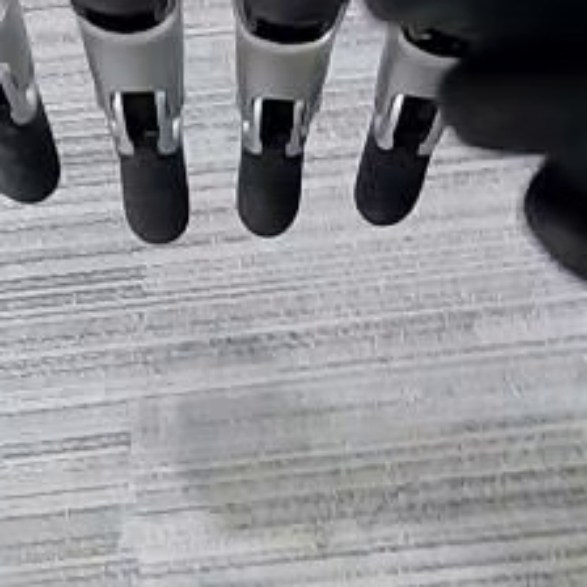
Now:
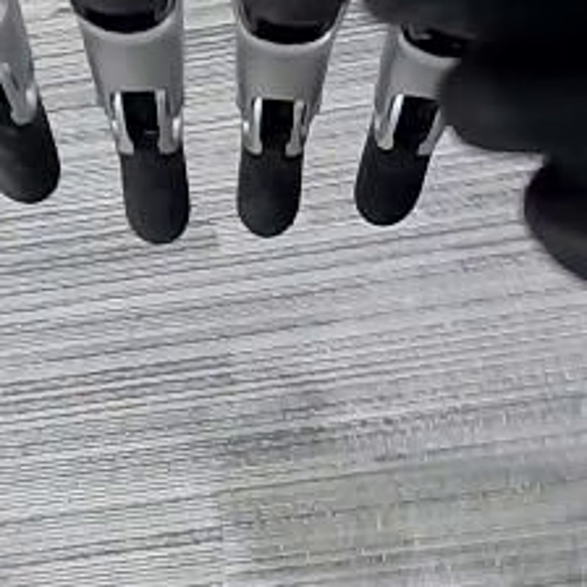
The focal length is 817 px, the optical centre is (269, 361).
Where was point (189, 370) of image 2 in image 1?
[102, 282]
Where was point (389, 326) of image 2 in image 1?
[298, 243]
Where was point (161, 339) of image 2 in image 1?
[74, 250]
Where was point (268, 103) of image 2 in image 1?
on the gripper
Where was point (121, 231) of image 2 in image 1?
hidden
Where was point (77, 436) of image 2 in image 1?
out of view
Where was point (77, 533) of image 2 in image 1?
out of view
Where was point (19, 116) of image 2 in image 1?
on the gripper
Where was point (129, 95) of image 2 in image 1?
on the gripper
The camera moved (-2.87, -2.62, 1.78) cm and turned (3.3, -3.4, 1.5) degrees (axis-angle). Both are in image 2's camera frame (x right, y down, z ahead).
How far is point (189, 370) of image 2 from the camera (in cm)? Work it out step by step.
Match in image 1: (102, 282)
Lens distortion: small
Corrected for the turn = (102, 282) rotated by (-3.3, 3.4, -1.5) degrees = (151, 334)
Shift in x = 151 − 189 = -38 px
Pixels from centre = 151 − 269 = -118 px
Depth = (focal length × move right − pixels from centre × move ahead) / shift = (817 × (-2.87) − (-118) × 1.78) / (-38) = (-2344.79 − (-210.04)) / (-38) = -2134.75 / (-38) = 56.2 cm
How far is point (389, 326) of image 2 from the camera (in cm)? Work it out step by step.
Match in image 1: (298, 243)
Lens distortion: small
Corrected for the turn = (298, 243) rotated by (-3.3, 3.4, -1.5) degrees = (344, 289)
Shift in x = 344 − 389 = -45 px
Pixels from centre = 344 − 269 = 75 px
Depth = (focal length × move right − pixels from centre × move ahead) / shift = (817 × (-2.87) − 75 × 1.78) / (-45) = (-2344.79 − 133.5) / (-45) = -2478.29 / (-45) = 55.1 cm
